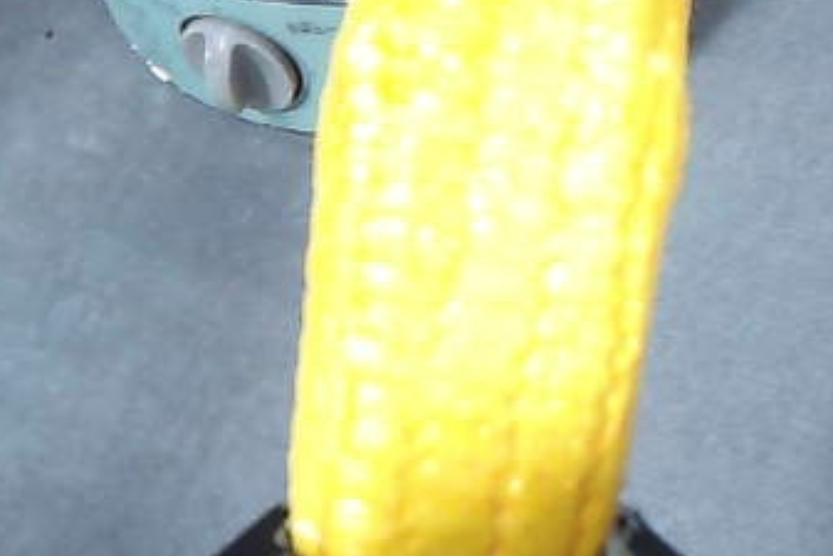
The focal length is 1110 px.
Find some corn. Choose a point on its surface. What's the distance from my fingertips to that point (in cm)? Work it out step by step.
Where the fingertips would meet: pixel (458, 533), depth ≈ 13.4 cm
Corn: pixel (490, 245), depth ≈ 10.8 cm
Forward = object depth - fingertip depth = 10.8 - 13.4 = -2.6 cm
Right of the fingertips ≈ 0.3 cm
Down from the fingertips ≈ -3.3 cm
Total distance = sqrt(forward^2 + right^2 + down^2) = sqrt((-2.6)^2 + 0.3^2 + (-3.3)^2) = 4.2 cm
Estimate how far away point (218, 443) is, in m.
0.40
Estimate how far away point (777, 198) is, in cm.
39.4
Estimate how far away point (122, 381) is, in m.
0.41
